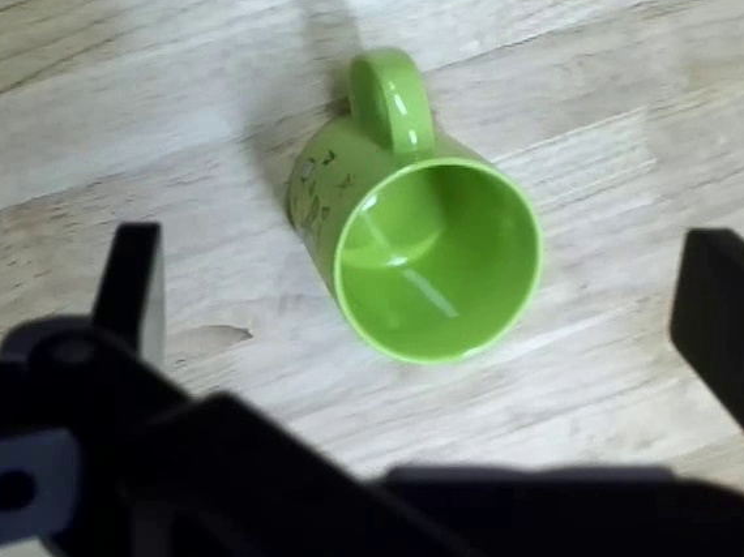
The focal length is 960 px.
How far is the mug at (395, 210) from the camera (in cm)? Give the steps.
Actual span ≈ 11.9 cm
Edges: (325, 125), (499, 335)
Span in pixels = √((499 − 325)² + (335 − 125)²) = 273 px
Distance = focal length × actual span ÷ span in pixels = 960 × 11.9 ÷ 273 = 41.8 cm
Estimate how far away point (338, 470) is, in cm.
8.8
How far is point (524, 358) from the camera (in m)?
0.50
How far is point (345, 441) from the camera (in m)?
0.50
